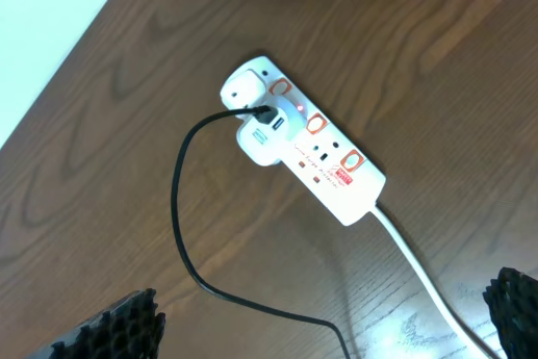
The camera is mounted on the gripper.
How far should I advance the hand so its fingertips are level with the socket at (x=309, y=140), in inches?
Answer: 10.5 in
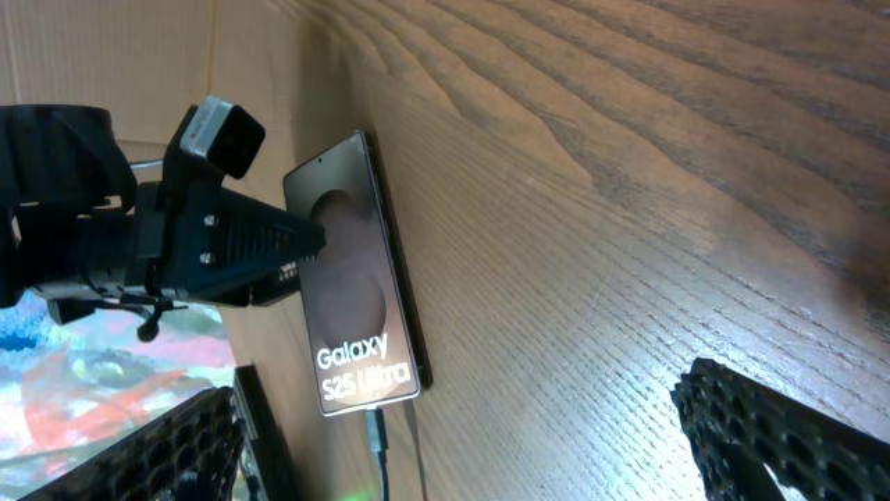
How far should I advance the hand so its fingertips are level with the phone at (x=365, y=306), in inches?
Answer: 6.2 in
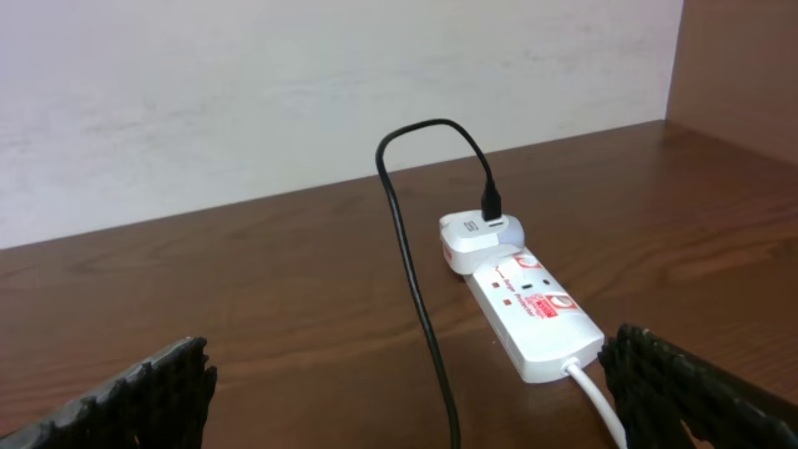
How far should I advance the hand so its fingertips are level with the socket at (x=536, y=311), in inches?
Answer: 7.0 in
